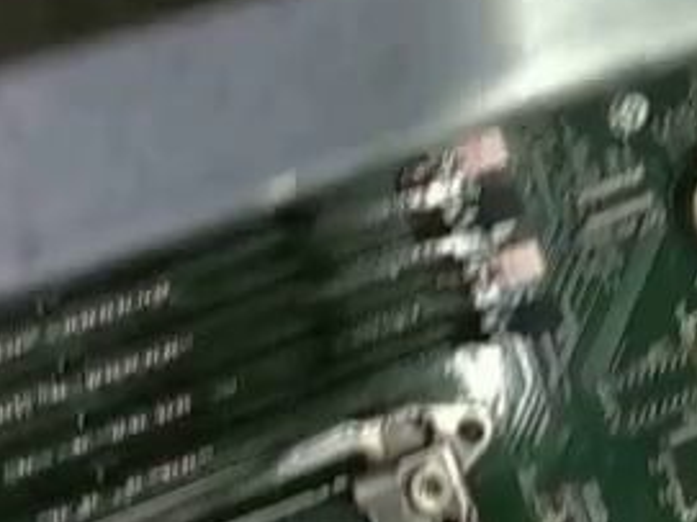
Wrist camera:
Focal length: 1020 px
true distance the case @ column 225, row 99 to the spot at pixel column 24, row 448	15.5 cm
the case @ column 225, row 99 distance from viewpoint	3.3 cm
camera-to-spot at pixel column 227, row 340 distance	18.4 cm
camera range to the spot at pixel column 376, row 428	19.1 cm
the spot at pixel column 145, row 500 depth value	18.0 cm
